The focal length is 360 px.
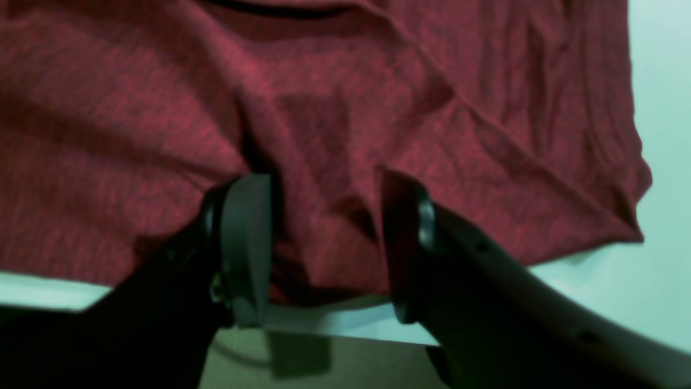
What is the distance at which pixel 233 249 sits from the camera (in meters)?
0.078

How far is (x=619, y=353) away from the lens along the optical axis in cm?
5.0

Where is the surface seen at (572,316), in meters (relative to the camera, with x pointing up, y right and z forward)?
(-0.019, 0.036, 0.058)

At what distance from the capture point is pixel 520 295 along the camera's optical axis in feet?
0.206

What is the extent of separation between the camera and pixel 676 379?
45mm

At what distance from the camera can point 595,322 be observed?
0.058m

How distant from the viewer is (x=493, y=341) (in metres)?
0.067

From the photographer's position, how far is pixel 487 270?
0.226 feet

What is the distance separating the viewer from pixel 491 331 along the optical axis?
0.067 meters

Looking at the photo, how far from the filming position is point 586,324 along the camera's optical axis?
57 millimetres
